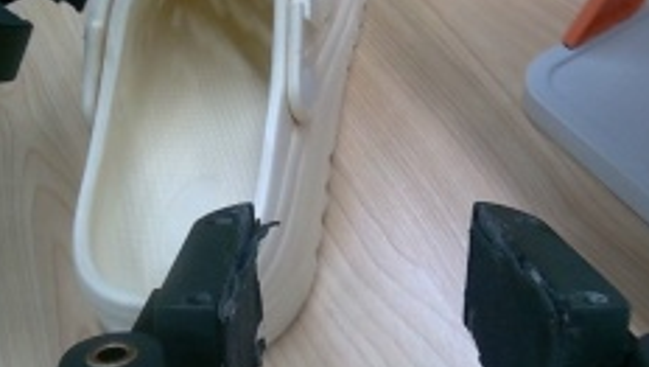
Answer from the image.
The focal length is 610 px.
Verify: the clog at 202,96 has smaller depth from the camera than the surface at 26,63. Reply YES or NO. YES
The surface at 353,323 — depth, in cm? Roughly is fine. Around 23 cm
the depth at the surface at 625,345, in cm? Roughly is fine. Around 7 cm
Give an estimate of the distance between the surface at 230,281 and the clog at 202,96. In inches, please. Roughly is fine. Around 8 in
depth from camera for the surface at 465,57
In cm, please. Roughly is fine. Around 30 cm
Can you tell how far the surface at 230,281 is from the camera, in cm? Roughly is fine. Around 8 cm
